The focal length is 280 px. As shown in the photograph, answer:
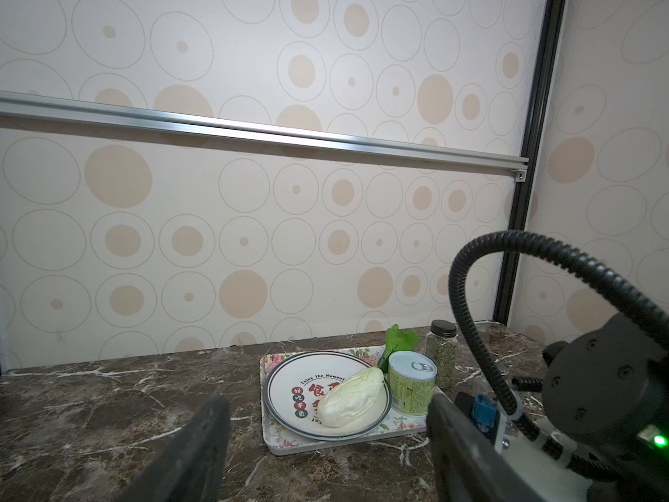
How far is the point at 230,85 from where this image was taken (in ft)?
1.778

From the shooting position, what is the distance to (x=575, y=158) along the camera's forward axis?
0.722 meters

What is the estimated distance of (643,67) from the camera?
0.606 metres

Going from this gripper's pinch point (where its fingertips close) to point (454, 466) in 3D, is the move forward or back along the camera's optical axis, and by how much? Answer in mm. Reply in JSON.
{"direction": "back", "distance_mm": 17}

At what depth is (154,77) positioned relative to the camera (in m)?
0.497

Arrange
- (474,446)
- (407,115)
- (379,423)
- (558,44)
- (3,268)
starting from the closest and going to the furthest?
(474,446) < (379,423) < (3,268) < (407,115) < (558,44)

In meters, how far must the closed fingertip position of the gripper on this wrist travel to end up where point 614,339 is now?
0.159

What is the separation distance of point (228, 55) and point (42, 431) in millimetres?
627

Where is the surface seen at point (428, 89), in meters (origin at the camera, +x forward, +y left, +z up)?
(0.690, -0.227, 0.366)

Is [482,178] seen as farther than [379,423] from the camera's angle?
Yes

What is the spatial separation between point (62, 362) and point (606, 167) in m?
1.211

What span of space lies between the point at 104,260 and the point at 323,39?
1.975ft

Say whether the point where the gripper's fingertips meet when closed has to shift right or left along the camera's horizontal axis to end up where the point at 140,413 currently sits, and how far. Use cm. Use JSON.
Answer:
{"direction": "left", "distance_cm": 27.9}

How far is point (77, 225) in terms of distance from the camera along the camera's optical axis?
0.498 metres

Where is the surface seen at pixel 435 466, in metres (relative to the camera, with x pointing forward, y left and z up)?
(0.089, -0.031, -0.063)

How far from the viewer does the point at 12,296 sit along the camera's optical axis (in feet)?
1.576

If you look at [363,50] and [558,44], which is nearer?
[363,50]

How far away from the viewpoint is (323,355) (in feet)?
1.761

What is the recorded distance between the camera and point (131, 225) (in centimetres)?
52.9

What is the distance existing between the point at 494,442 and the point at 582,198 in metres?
0.731

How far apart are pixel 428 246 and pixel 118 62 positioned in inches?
30.00

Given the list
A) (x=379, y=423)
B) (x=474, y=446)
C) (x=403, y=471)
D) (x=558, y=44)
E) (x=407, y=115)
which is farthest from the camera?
(x=558, y=44)

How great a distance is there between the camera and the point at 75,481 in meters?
0.301

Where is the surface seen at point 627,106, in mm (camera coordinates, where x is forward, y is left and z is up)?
(630, -636, 294)

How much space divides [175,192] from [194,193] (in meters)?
0.035

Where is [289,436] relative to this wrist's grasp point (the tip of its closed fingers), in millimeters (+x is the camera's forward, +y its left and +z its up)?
(274, 56, -177)

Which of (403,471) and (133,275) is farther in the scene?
(133,275)
